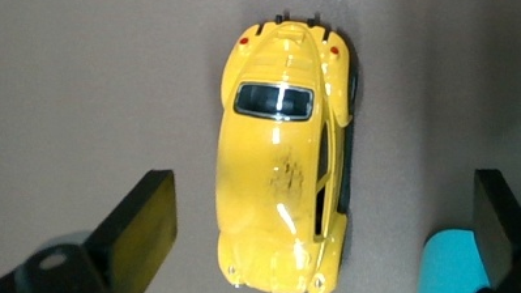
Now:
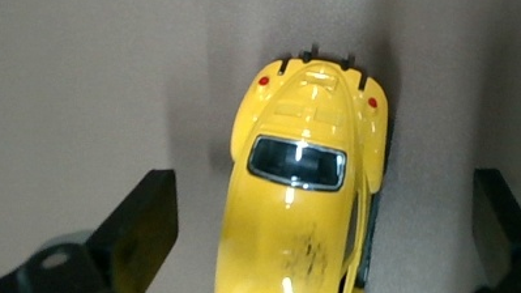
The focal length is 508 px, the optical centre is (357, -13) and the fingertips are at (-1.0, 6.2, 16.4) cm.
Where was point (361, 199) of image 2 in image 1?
[329, 129]
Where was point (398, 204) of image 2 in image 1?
[370, 137]
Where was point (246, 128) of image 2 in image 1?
[231, 79]
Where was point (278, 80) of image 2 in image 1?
[256, 39]
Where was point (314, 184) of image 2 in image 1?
[287, 116]
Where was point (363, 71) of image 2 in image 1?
[327, 27]
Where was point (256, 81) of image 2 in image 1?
[238, 42]
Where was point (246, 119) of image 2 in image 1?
[231, 72]
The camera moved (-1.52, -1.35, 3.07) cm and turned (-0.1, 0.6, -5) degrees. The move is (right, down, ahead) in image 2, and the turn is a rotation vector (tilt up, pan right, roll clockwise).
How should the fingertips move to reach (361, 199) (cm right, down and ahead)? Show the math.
Match in image 1: (329, 129)
Lens distortion: small
Corrected for the turn = (329, 129) rotated by (0.1, -0.6, 5) degrees = (311, 125)
Disparity in y = 125 − 199 = -74 px
Pixels from centre = 125 − (-13) = 138 px
Depth = (focal length × move down − pixels from centre × move ahead) ÷ disparity = (508 × (-1.35) − 138 × 3.07) ÷ (-74) = (-685.8 − 423.66) ÷ (-74) = -1109.46 ÷ (-74) = 15.0 cm
Right of the camera = (x − centre x) × depth ÷ focal length = (361 − 357) × 15.0 ÷ 508 = 0.1 cm
Down from the camera = (y − centre y) × depth ÷ focal length = (199 − (-13)) × 15.0 ÷ 508 = 6.3 cm
From the fingertips = (right, down, depth) − fingertips = (0.1, 6.3, 15.0) − (-1.0, 6.2, 16.4) = (1.1, 0.1, -1.4) cm
Between the fingers? yes
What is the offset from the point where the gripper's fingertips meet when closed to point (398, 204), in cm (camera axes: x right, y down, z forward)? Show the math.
Match in image 1: (370, 137)
Lens distortion: small
Corrected for the turn = (370, 137) rotated by (0.1, -0.6, 5) degrees = (352, 136)
Disparity in y = 136 − 204 = -68 px
Pixels from centre = 136 − (-13) = 149 px
Depth = (focal length × move down − pixels from centre × move ahead) ÷ disparity = (508 × (-1.35) − 149 × 3.07) ÷ (-68) = (-685.8 − 457.43) ÷ (-68) = -1143.23 ÷ (-68) = 16.8 cm
Right of the camera = (x − centre x) × depth ÷ focal length = (398 − 357) × 16.8 ÷ 508 = 1.4 cm
Down from the camera = (y − centre y) × depth ÷ focal length = (204 − (-13)) × 16.8 ÷ 508 = 7.2 cm
From the fingertips = (right, down, depth) − fingertips = (1.4, 7.2, 16.8) − (-1.0, 6.2, 16.4) = (2.4, 1.0, 0.4) cm
Between the fingers? maybe
